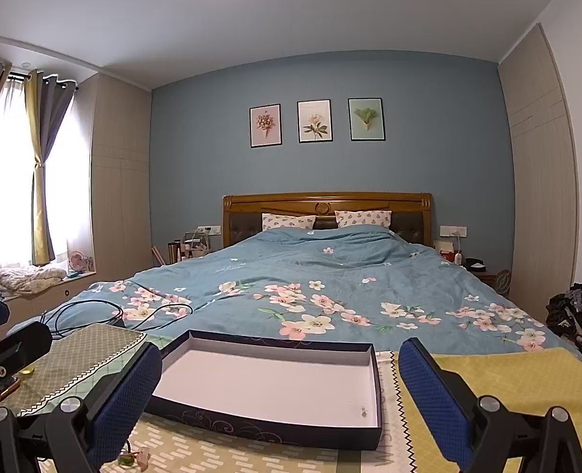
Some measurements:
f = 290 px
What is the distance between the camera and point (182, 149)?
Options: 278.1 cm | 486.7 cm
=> 278.1 cm
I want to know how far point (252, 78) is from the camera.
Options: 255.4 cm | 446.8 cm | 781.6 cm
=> 255.4 cm
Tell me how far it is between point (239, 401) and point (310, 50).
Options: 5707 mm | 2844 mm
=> 2844 mm
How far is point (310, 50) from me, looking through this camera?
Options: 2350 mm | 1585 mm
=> 2350 mm
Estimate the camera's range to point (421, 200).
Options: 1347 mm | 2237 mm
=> 2237 mm
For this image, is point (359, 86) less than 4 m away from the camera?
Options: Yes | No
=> Yes
